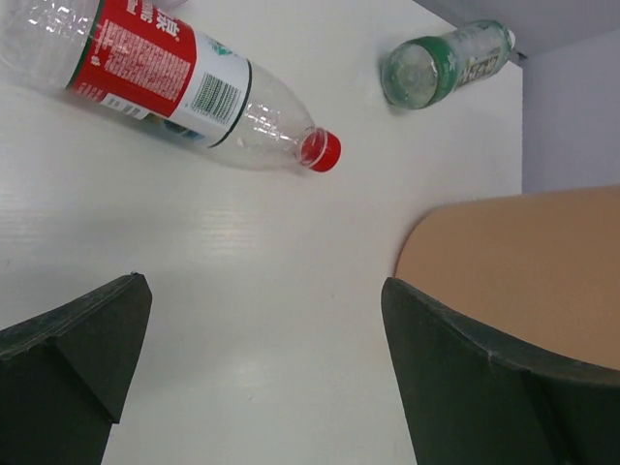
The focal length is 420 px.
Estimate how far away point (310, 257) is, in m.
0.370
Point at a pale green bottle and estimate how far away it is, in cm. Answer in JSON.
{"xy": [432, 65], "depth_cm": 38.0}
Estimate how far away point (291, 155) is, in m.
0.322
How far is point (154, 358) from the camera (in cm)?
28.3
